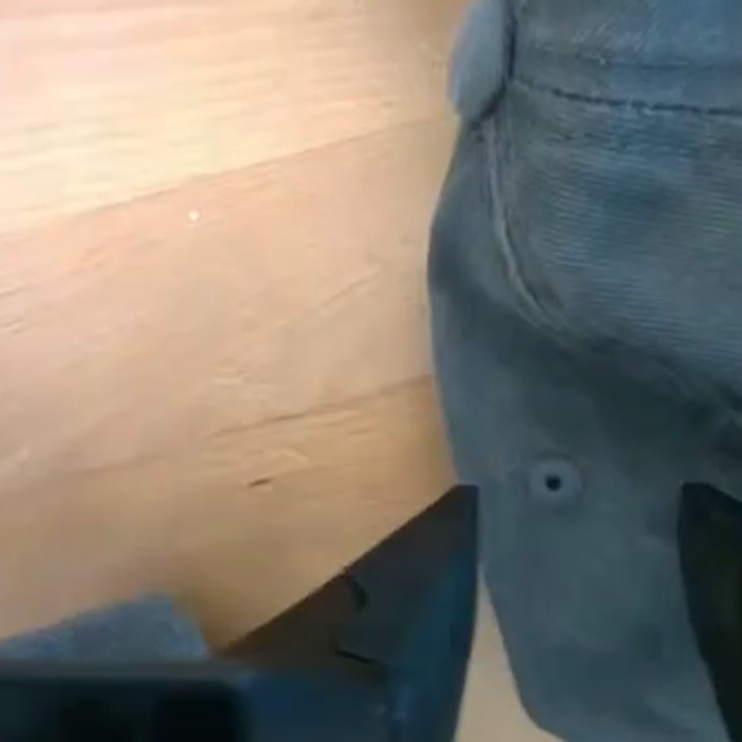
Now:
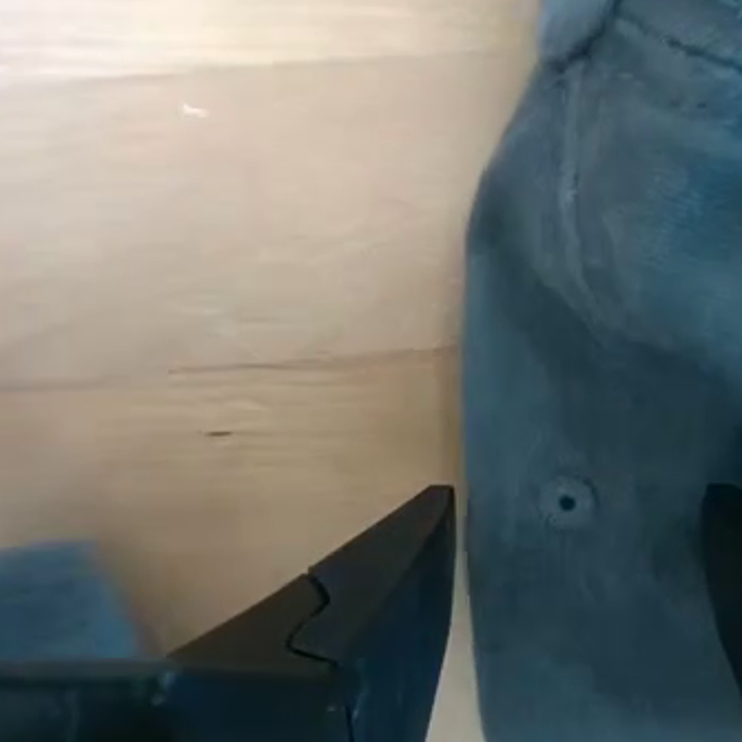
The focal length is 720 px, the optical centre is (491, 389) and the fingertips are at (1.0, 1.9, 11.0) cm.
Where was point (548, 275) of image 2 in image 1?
[500, 295]
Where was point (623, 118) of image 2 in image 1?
[529, 157]
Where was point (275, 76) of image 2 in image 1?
[258, 174]
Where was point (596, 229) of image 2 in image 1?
[528, 250]
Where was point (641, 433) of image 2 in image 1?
[609, 405]
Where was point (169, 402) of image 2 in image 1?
[214, 462]
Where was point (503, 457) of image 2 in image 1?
[487, 454]
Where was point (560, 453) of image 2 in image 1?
[538, 441]
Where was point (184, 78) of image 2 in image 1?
[182, 191]
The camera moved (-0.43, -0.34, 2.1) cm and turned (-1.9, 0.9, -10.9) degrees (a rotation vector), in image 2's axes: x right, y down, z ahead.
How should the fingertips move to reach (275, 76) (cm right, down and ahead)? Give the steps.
In image 1: (258, 174)
Lens distortion: small
With the camera's turn undone = (258, 174) rotated by (1.9, -0.9, 10.9) degrees = (291, 105)
Shift in y = 105 - 76 = 29 px
Pixels from centre = 105 - 389 = -284 px
Depth = (focal length * move down - pixels from centre * move ahead) / shift = (720 * (-0.34) - (-284) * 2.1) / 29 = (-244.8 - (-596.4)) / 29 = 351.6 / 29 = 12.1 cm
Right of the camera = (x - centre x) * depth / focal length = (275 - 491) * 12.1 / 720 = -3.6 cm
Down from the camera = (y - centre y) * depth / focal length = (76 - 389) * 12.1 / 720 = -5.3 cm
From the fingertips = (right, down, depth) - fingertips = (-3.6, -5.3, 12.1) - (1.0, 1.9, 11.0) = (-4.6, -7.2, 1.1) cm
Between the fingers? no
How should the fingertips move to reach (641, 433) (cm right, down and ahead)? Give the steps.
In image 1: (609, 405)
Lens distortion: small
With the camera's turn undone = (609, 405) rotated by (1.9, -0.9, 10.9) degrees = (595, 402)
Shift in x = 595 - 641 = -46 px
Pixels from centre = 595 - 491 = 104 px
Depth = (focal length * move right - pixels from centre * move ahead) / shift = (720 * (-0.43) - 104 * 2.1) / (-46) = (-309.6 - 218.4) / (-46) = -528 / (-46) = 11.5 cm
Right of the camera = (x - centre x) * depth / focal length = (641 - 491) * 11.5 / 720 = 2.4 cm
Down from the camera = (y - centre y) * depth / focal length = (433 - 389) * 11.5 / 720 = 0.7 cm
From the fingertips = (right, down, depth) - fingertips = (2.4, 0.7, 11.5) - (1.0, 1.9, 11.0) = (1.4, -1.2, 0.5) cm
Between the fingers? maybe
